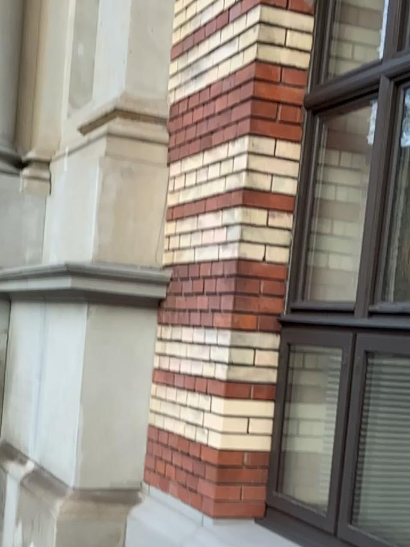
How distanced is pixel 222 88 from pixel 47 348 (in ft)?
5.12

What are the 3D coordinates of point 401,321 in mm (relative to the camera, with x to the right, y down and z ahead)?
(638, 157, 3135)

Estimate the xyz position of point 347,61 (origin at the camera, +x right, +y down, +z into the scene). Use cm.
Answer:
(57, -85, 399)

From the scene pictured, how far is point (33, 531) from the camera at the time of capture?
4.56 meters

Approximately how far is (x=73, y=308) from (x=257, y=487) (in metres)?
1.37

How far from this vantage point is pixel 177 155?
14.7ft

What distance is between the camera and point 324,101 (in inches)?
152

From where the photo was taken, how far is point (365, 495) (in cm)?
374

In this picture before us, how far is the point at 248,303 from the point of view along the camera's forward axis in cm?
386

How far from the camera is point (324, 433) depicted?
4.00m

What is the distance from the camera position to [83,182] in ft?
16.0

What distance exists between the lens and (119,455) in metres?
4.62

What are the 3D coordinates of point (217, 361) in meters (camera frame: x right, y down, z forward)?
(0.05, 0.37, 3.98)

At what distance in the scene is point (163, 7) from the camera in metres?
4.68
